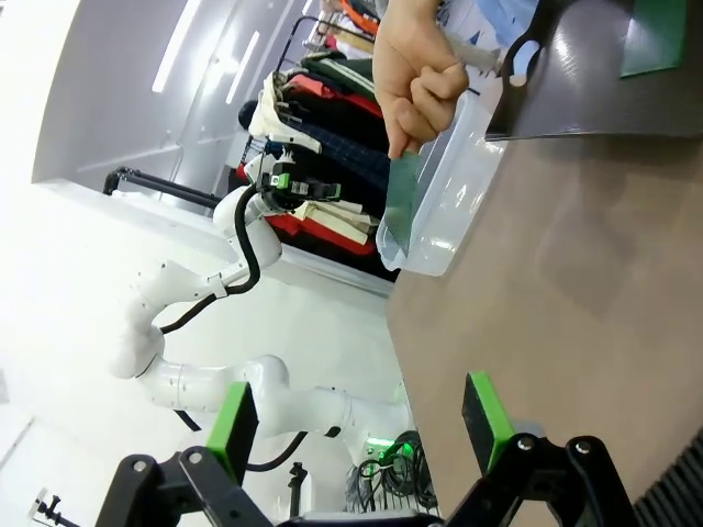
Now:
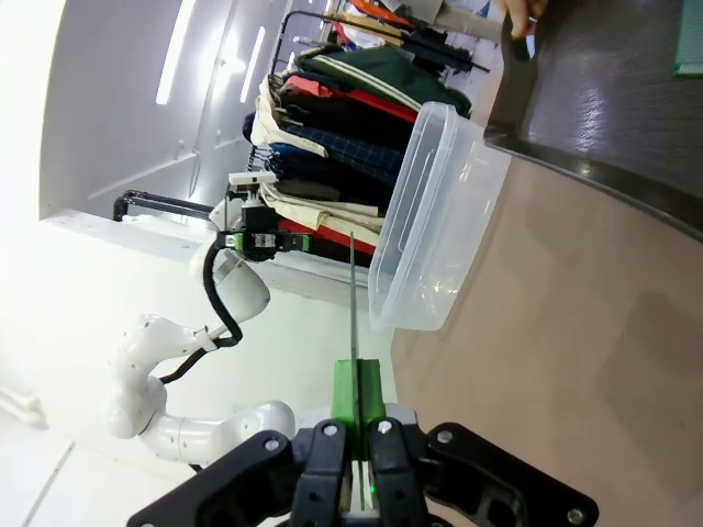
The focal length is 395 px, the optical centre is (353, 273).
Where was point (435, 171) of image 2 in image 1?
[452, 140]
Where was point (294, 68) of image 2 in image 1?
[300, 68]
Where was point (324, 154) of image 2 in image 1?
[318, 150]
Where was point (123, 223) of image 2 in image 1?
[113, 197]
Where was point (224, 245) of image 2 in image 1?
[268, 184]
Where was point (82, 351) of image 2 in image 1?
[55, 323]
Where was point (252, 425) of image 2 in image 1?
[250, 374]
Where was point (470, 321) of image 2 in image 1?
[470, 261]
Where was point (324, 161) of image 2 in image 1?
[317, 157]
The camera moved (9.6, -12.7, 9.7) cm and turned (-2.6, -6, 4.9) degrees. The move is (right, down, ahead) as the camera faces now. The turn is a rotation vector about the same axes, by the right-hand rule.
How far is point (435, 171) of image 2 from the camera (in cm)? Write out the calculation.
In image 1: (452, 140)
Lens distortion: too large to triangulate
Depth ≈ 45.7 cm
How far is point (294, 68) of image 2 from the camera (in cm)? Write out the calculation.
In image 1: (300, 68)
Lens distortion: too large to triangulate
Depth ≈ 157.1 cm
